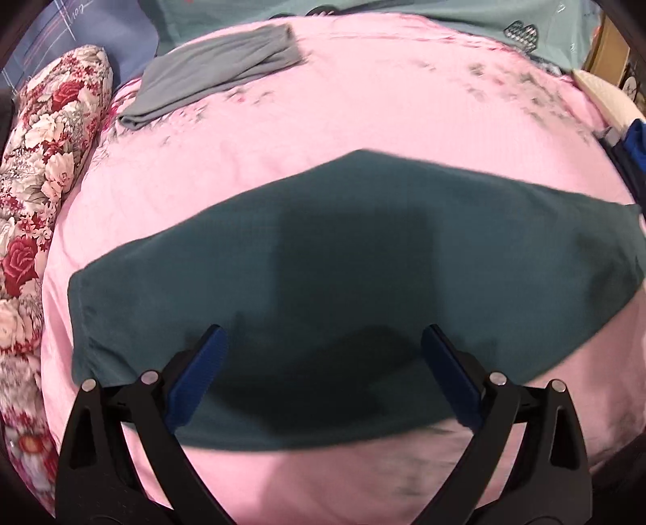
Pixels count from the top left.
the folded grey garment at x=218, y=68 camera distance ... 23 centimetres.
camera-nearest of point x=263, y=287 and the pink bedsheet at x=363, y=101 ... Point x=263, y=287.
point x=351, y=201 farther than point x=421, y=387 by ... 3 centimetres.
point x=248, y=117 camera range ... 22 centimetres.
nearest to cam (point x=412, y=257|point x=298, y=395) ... Point x=298, y=395.
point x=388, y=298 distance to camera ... 13 centimetres.
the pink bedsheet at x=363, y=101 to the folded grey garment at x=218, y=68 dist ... 20 centimetres.
